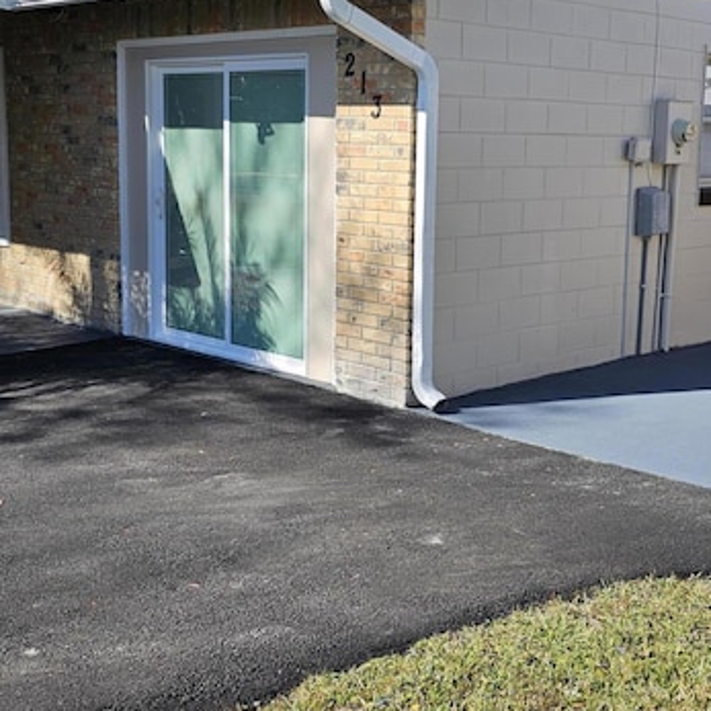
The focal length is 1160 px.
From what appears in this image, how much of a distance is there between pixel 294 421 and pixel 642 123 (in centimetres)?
369

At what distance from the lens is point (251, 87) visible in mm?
8375

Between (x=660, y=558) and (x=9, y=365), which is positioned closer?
(x=660, y=558)

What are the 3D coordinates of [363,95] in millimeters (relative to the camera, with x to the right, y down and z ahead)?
(53, -1657, 7346)

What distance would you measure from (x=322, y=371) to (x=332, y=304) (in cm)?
51

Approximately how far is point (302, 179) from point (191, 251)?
156cm

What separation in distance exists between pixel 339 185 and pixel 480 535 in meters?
3.15

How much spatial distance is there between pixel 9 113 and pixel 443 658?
8.48m

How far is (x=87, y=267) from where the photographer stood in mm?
10238

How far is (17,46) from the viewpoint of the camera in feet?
35.2

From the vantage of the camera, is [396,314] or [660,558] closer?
[660,558]

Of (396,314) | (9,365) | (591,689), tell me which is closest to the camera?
(591,689)

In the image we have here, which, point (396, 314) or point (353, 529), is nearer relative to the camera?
point (353, 529)

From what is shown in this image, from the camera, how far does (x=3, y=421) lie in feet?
23.7

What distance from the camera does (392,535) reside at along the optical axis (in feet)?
17.3

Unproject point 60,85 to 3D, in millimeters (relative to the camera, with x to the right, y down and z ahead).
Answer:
(-2588, -2376, 10208)

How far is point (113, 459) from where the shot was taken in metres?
6.45

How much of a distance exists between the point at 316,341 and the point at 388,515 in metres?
2.80

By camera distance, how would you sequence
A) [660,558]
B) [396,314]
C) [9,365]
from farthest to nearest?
[9,365] → [396,314] → [660,558]

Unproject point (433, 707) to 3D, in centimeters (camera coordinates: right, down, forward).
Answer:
(24, 109, 362)

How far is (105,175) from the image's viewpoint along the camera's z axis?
984cm

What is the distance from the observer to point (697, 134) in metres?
9.29

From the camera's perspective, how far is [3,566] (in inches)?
191
